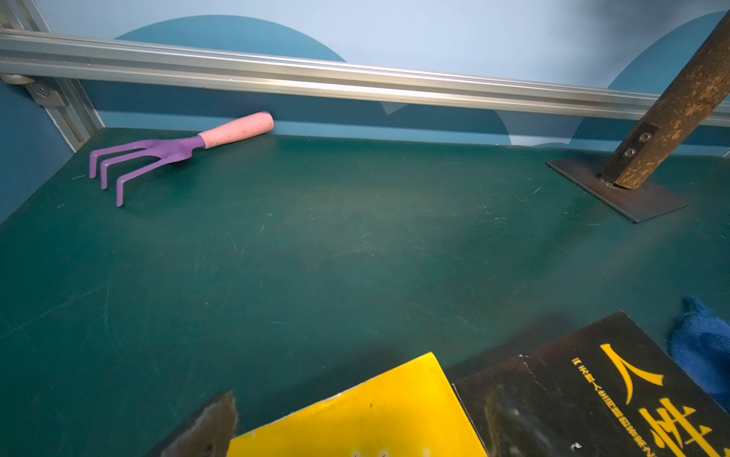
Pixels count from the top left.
Check: point (393, 332) nearer than 10 centimetres to camera? Reply YES or NO.
Answer:
NO
What's the depth to point (570, 76)? In cm, please. A rough figure will do. Say it as you would aloud.
Answer:
thirty-nine centimetres
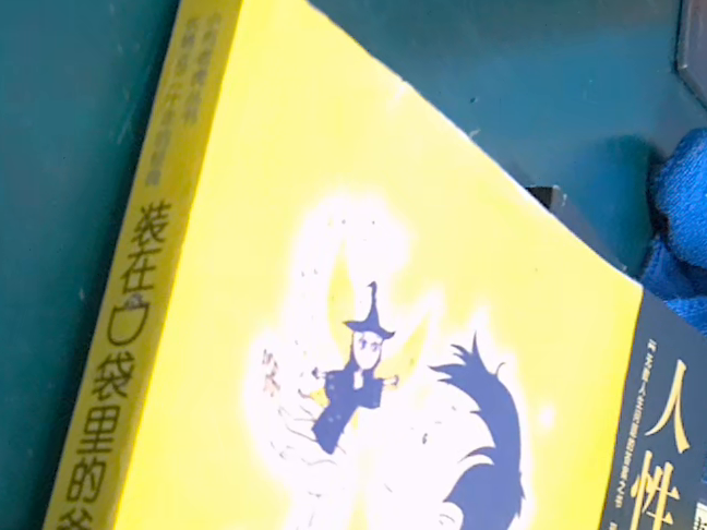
Check: point (239, 311) nearer than 8.4 centimetres to camera? Reply YES or NO.
Answer:
NO
What's the depth to point (682, 182)? In cm, please. A rough figure will do. Say it as you would aloud.
Answer:
thirty-seven centimetres
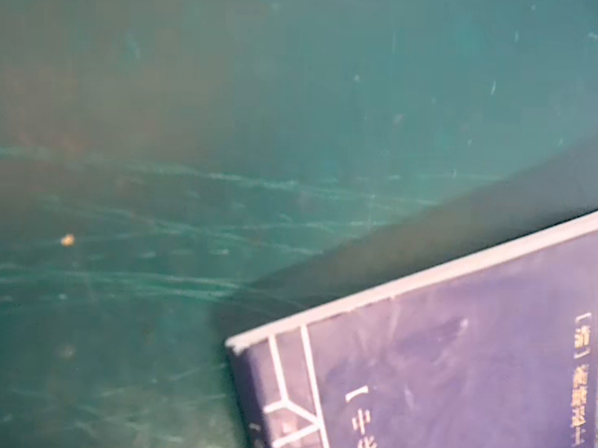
Check: point (453, 152) nearer than 8 centimetres to camera? Reply YES or NO.
Answer:
NO
What's the depth to point (361, 283)? In cm, please. A rough figure will do. Say it as you would aloud.
Answer:
ten centimetres
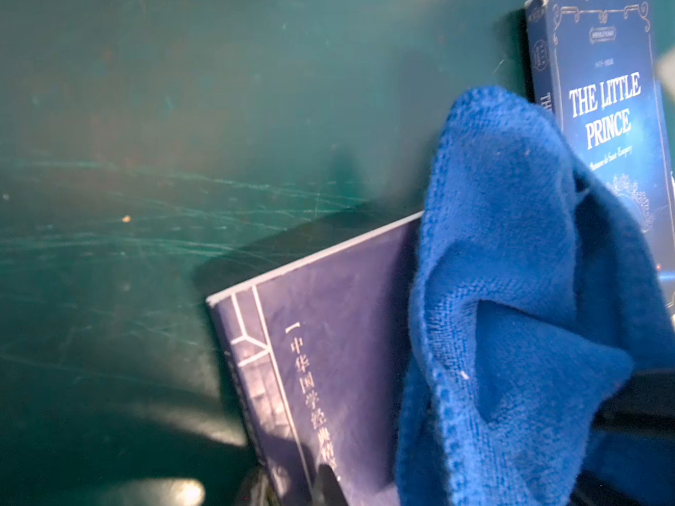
Check: point (84, 111) nearer than 3 centimetres to camera? Reply YES or NO.
Answer:
NO
What's the depth to point (403, 94)? In cm, please. A rough figure will do. Say it as you would aloud.
Answer:
thirteen centimetres
